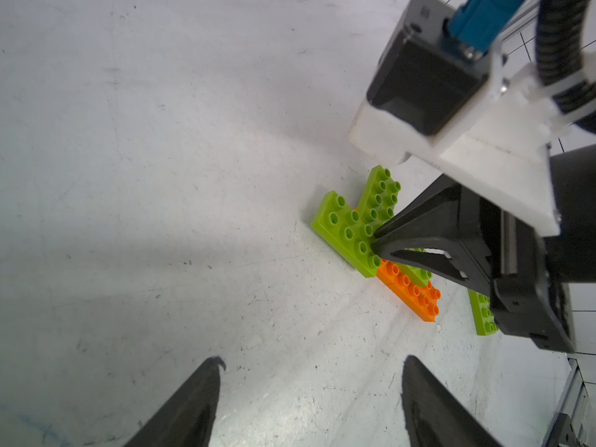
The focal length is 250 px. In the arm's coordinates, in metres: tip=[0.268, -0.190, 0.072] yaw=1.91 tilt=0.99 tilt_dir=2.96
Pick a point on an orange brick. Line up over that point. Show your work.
Orange brick: pixel (419, 297)
Where the gripper would land: (237, 351)
Error right in the picture ~ 0.168 m
Error up in the picture ~ 0.033 m
Picture right, in the arm's axes = (cos(yaw), sin(yaw)) = (cos(1.91), sin(1.91)) = (-0.333, 0.943)
Picture up, in the arm's axes = (-sin(yaw), cos(yaw)) = (-0.943, -0.333)
Move = error right * picture right + error up * picture up = 0.168 * (-0.333, 0.943) + 0.033 * (-0.943, -0.333) = (-0.087, 0.147) m
Goal = tip + move = (0.268, -0.190) + (-0.087, 0.147) = (0.181, -0.043) m
Length of the move = sqrt((-0.087)**2 + 0.147**2) = 0.171 m
Lined up before the move (within 0.02 m)? 0.171 >= 0.02, so no
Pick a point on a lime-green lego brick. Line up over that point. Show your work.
Lime-green lego brick: pixel (339, 225)
Where the gripper would land: (237, 351)
Error right in the picture ~ 0.064 m
Error up in the picture ~ 0.075 m
Picture right, in the arm's axes = (cos(yaw), sin(yaw)) = (cos(1.91), sin(1.91)) = (-0.333, 0.943)
Picture up, in the arm's axes = (-sin(yaw), cos(yaw)) = (-0.943, -0.333)
Move = error right * picture right + error up * picture up = 0.064 * (-0.333, 0.943) + 0.075 * (-0.943, -0.333) = (-0.092, 0.035) m
Goal = tip + move = (0.268, -0.190) + (-0.092, 0.035) = (0.176, -0.155) m
Length of the move = sqrt((-0.092)**2 + 0.035**2) = 0.098 m
Lined up before the move (within 0.02 m)? 0.098 >= 0.02, so no
